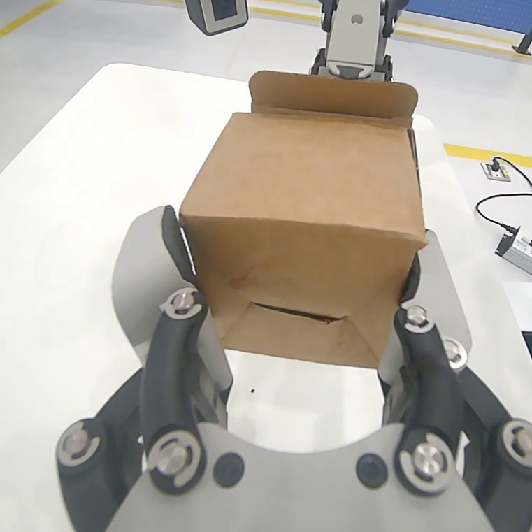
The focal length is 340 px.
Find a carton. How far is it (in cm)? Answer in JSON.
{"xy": [305, 189], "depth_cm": 10.5}
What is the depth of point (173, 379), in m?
0.07
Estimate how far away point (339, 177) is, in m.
0.11
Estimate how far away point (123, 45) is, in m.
1.94
